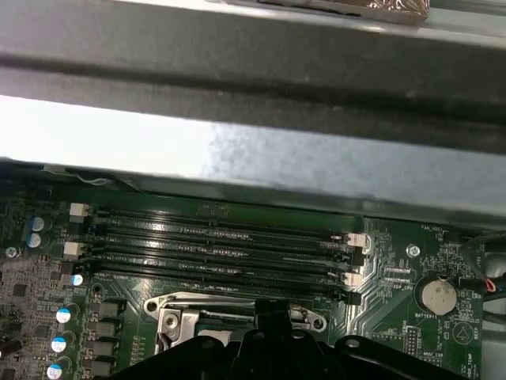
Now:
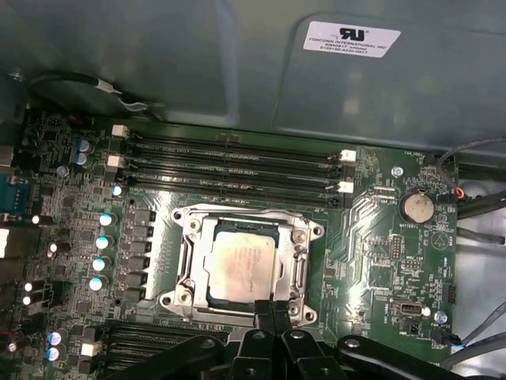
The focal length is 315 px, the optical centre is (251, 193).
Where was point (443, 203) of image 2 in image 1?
[467, 289]
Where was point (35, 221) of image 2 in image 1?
out of view
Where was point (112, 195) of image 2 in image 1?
[72, 284]
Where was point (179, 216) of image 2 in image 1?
[153, 307]
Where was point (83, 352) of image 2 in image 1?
out of view
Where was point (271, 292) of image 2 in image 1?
out of view
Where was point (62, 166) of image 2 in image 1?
[12, 247]
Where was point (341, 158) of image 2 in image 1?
[348, 242]
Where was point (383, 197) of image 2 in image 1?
[397, 281]
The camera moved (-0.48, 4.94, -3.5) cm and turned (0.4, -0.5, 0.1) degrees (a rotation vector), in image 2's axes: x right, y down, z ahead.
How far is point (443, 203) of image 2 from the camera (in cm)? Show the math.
Match in image 1: (467, 289)
Lens distortion: small
Corrected for the turn = (467, 289) rotated by (-0.4, 0.5, -0.1) degrees = (472, 292)
Shift in y = 292 - 203 = 89 px
Pixels from centre = 292 - 193 = 99 px
Depth = (focal length * move down - pixels from centre * move ahead) / shift = (315 * 4.94 - 99 * (-3.5)) / 89 = (1556.1 - (-346.5)) / 89 = 1902.6 / 89 = 21.4 cm
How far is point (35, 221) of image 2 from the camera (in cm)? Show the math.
Match in image 1: out of view, so can't triangulate
Estimated depth: about 19.6 cm
